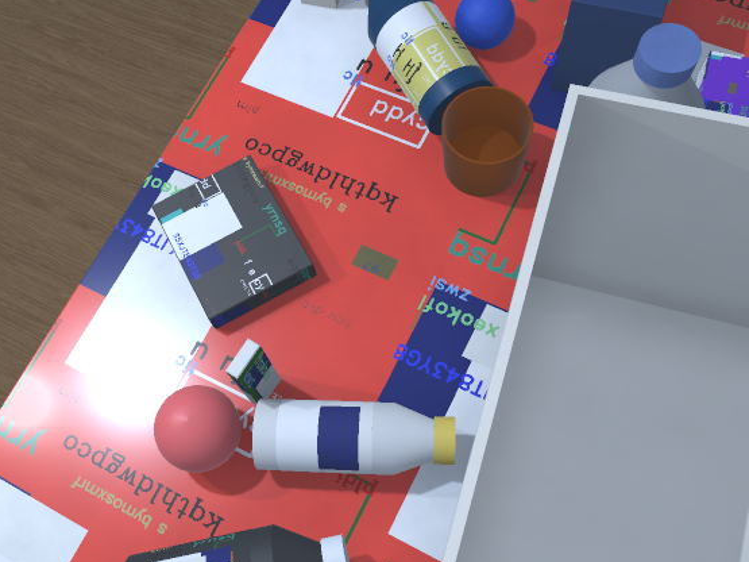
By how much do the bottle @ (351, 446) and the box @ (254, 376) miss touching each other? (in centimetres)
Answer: approx. 0.4 cm
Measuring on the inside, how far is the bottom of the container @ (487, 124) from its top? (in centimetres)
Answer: approx. 4.4 cm
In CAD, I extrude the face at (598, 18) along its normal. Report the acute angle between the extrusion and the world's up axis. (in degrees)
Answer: approx. 90 degrees
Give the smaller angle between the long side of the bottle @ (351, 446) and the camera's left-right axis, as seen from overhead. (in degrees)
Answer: approx. 2 degrees
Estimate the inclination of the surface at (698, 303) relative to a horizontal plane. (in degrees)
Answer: approx. 90 degrees
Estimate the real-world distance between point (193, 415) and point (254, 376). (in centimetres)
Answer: approx. 4.5 cm
